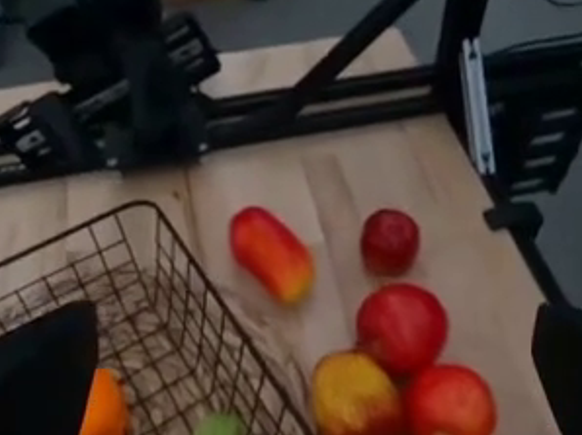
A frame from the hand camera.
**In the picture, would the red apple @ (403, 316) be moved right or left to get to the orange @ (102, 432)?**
Left.

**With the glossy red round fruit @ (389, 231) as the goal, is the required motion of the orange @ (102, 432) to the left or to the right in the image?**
Right.

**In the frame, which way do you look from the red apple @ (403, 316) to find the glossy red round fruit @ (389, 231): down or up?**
Up.

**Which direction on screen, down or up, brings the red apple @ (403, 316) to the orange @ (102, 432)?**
Down.

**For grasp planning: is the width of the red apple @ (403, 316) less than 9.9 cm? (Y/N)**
Y.

